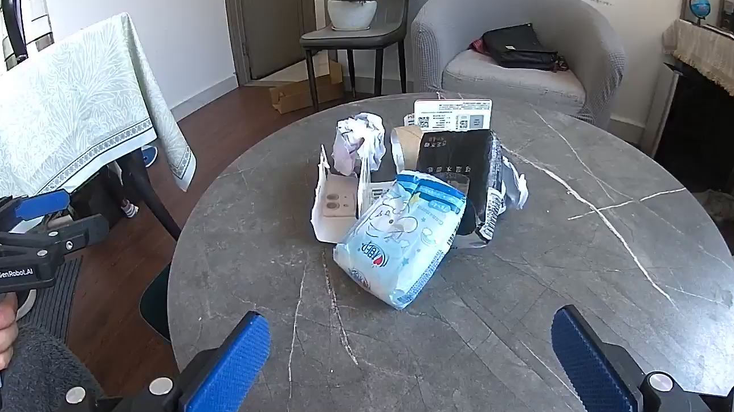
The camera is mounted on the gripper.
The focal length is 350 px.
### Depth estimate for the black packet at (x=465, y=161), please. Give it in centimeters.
21.5

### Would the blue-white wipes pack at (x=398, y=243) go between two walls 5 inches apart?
yes

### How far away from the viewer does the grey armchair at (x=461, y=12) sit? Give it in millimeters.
1210

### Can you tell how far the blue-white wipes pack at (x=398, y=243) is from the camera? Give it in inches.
7.5

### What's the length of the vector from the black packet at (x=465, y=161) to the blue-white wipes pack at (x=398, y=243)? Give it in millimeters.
68

